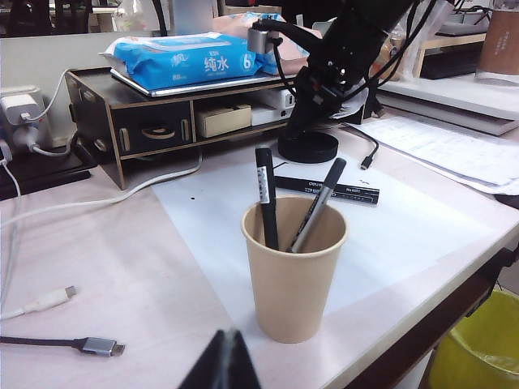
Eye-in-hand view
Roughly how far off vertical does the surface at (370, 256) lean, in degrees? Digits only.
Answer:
89
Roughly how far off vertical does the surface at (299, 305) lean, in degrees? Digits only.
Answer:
8
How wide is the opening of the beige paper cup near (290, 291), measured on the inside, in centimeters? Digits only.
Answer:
6.8
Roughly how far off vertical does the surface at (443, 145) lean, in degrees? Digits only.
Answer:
89
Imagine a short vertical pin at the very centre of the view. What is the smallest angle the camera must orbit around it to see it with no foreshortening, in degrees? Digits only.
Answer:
30
